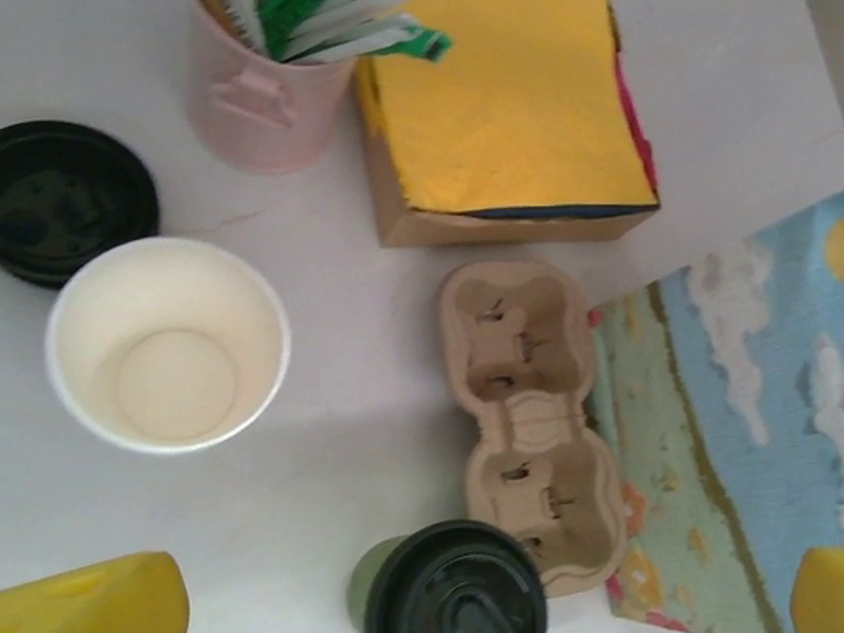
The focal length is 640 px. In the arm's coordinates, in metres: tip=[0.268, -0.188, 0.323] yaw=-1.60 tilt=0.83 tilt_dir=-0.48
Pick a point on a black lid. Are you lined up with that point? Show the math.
Black lid: at (455, 620)
Spot straight below the gripper: (259, 545)
Offset right in the picture ≈ 0.072 m
Offset up in the picture ≈ -0.031 m
Picture right, in the arm's axes = (cos(yaw), sin(yaw)) = (cos(-1.60), sin(-1.60)) = (-0.029, -1.000)
Picture up, in the arm's axes = (-sin(yaw), cos(yaw)) = (1.000, -0.029)
Move = offset right × picture right + offset up × picture up = 0.072 × (-0.029, -1.000) + (-0.031) × (1.000, -0.029) = (-0.033, -0.071) m
New position = tip + move = (0.268, -0.188) + (-0.033, -0.071) = (0.235, -0.259) m
Length of the move = √((-0.033)² + (-0.071)²) = 0.078 m
Lined up (within 0.02 m)? 0.078 ≥ 0.02, so no
